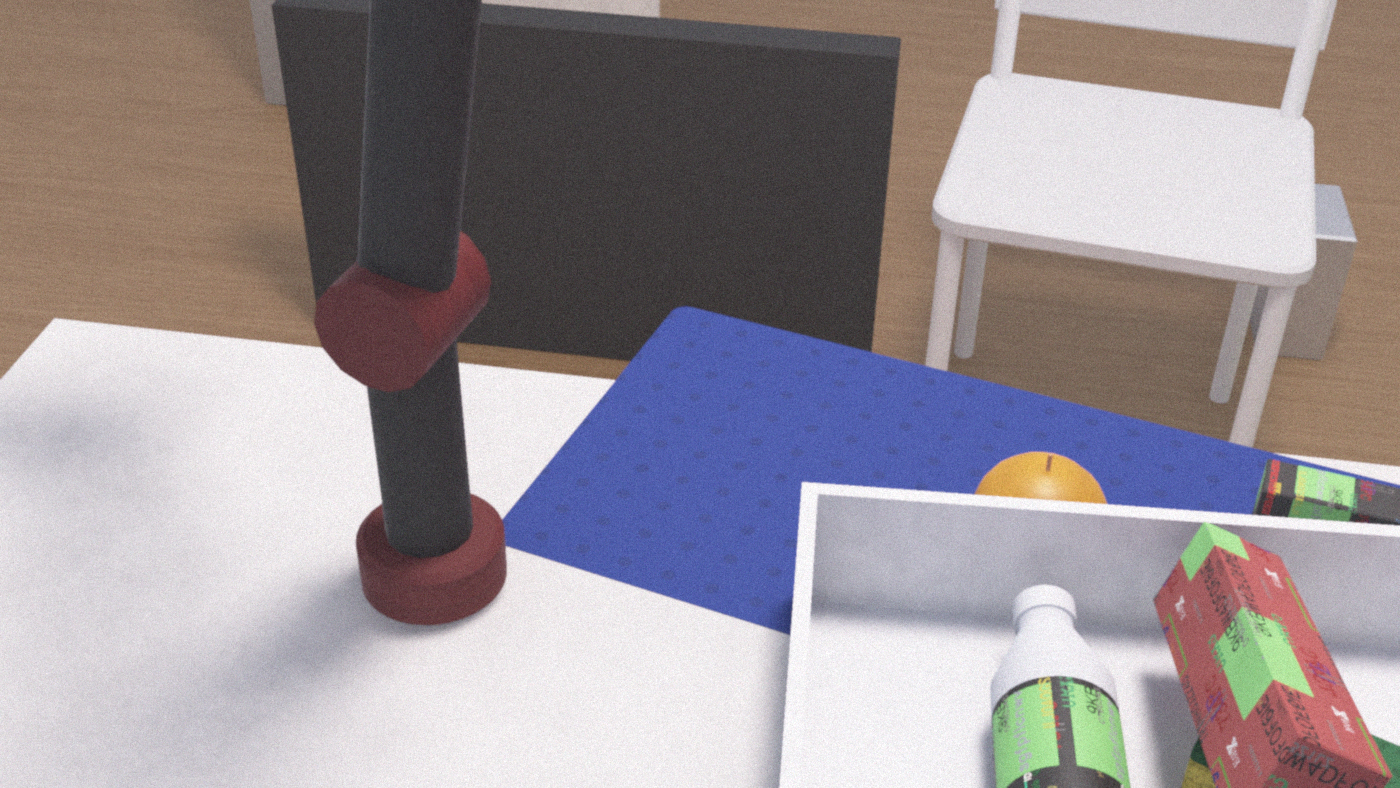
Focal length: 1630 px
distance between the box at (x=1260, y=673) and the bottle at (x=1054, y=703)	9 centimetres
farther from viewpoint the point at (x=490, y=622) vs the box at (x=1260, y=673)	the point at (x=490, y=622)
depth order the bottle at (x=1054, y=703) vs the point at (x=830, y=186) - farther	the point at (x=830, y=186)
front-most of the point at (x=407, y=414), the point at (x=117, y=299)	the point at (x=407, y=414)
